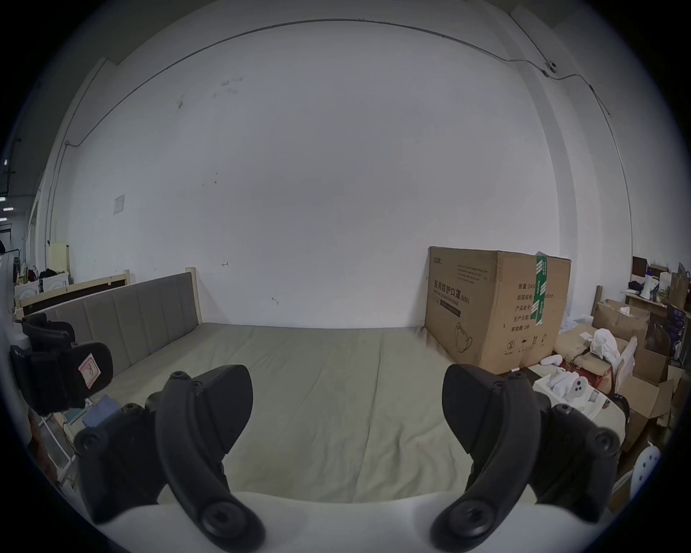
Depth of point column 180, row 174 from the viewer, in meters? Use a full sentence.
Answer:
The range from the camera to point column 180, row 174 is 1.044 m.
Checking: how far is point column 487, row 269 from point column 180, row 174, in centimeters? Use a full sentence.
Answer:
distance from point column 487, row 269 to point column 180, row 174 is roughly 189.9 cm
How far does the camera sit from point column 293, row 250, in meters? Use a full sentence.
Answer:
Point column 293, row 250 has a depth from the camera of 1.147 m.
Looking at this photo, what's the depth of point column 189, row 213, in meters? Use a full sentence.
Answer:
In camera coordinates, point column 189, row 213 has a depth of 1.090 m.
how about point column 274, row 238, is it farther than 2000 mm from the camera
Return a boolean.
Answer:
false
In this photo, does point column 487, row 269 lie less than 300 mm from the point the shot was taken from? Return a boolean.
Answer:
false
